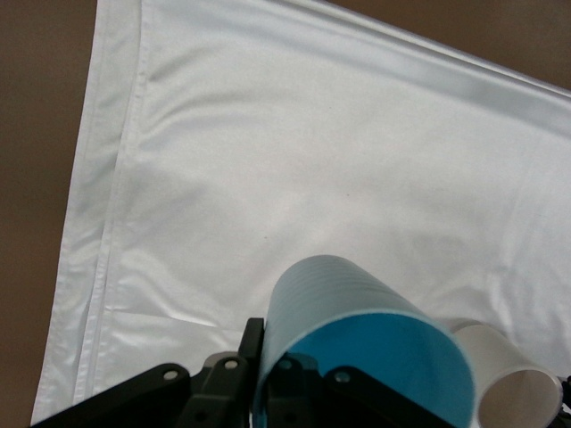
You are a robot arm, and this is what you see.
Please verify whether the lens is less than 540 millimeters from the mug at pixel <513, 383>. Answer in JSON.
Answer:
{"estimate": true}
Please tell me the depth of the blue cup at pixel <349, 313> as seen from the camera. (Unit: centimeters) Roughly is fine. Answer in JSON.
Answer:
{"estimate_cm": 12}
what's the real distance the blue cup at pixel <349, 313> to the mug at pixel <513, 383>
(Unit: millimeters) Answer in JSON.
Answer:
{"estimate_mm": 403}
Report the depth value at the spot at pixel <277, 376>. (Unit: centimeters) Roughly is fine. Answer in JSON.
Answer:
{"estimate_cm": 11}
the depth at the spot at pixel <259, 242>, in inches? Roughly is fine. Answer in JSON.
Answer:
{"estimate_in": 15}
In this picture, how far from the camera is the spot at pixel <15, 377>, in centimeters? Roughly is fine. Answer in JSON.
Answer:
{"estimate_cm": 41}
